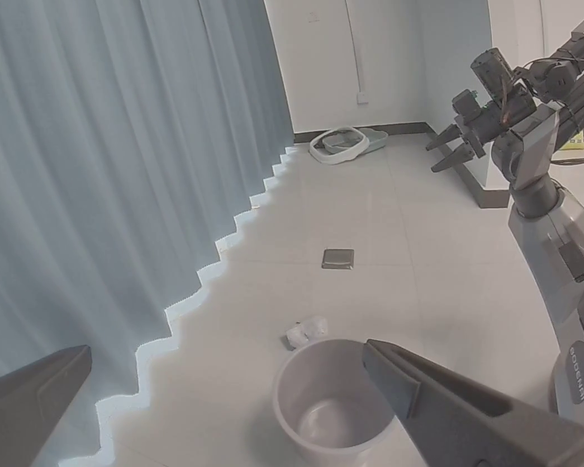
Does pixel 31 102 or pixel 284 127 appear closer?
pixel 31 102

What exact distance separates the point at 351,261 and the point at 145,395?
0.839 metres

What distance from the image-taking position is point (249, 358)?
32.04 inches

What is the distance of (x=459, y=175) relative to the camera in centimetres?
155.1

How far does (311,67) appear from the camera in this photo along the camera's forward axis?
2.096 meters

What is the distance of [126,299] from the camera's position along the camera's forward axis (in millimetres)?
724

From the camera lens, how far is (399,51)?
76.14 inches

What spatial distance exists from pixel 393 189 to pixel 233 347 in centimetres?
114.2

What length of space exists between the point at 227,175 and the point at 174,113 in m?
0.462

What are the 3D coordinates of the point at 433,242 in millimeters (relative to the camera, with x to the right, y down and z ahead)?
(563, 42, 1137)

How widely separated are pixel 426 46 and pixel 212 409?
7.894ft

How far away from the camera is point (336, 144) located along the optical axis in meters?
2.093

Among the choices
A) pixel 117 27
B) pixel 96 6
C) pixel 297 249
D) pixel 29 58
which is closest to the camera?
pixel 29 58

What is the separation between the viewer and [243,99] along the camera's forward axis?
1370 millimetres

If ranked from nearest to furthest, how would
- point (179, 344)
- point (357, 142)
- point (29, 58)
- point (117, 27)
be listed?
point (29, 58), point (117, 27), point (179, 344), point (357, 142)

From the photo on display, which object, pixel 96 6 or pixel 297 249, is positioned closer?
pixel 96 6

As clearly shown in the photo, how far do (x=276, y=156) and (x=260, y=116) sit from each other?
33.8 cm

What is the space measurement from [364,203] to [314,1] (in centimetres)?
159.6

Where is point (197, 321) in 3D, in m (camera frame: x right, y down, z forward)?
(-0.316, 0.311, 0.950)

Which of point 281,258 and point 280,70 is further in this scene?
point 280,70

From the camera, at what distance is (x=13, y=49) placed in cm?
33.8

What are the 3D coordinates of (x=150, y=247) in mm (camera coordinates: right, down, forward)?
(-439, 51, 833)

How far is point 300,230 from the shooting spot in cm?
134.0
